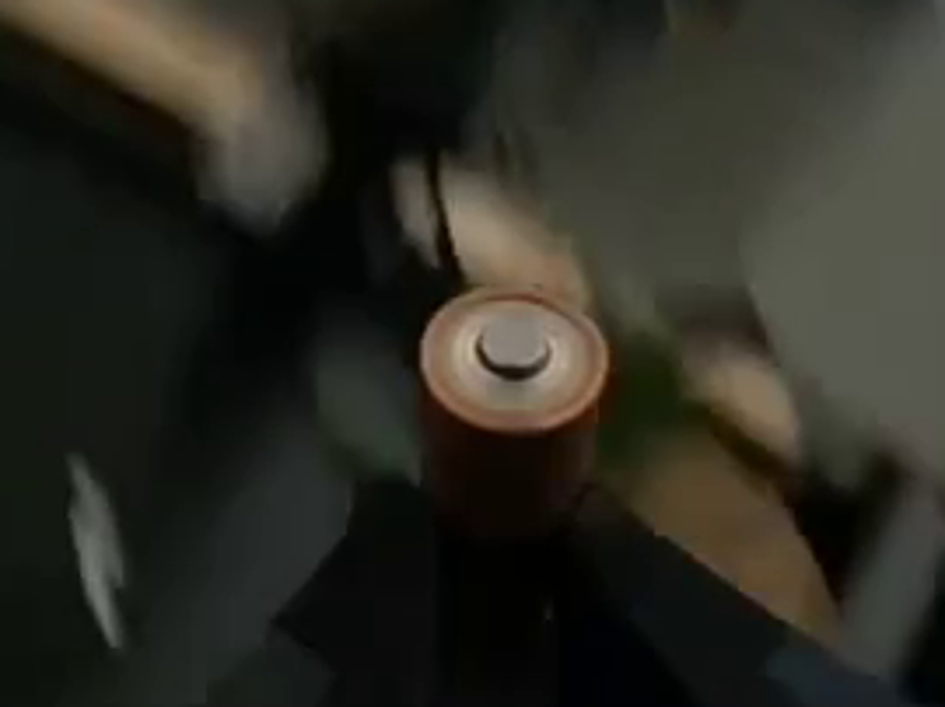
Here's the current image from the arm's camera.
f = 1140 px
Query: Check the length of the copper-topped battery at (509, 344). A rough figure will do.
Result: ~0.02 meters
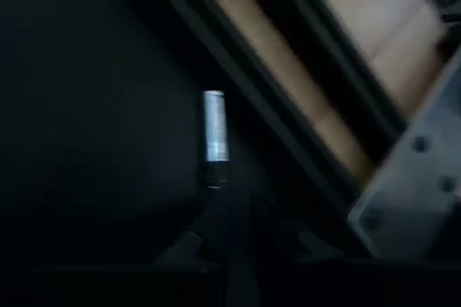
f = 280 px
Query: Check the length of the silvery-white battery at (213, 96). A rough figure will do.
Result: ~0.04 meters
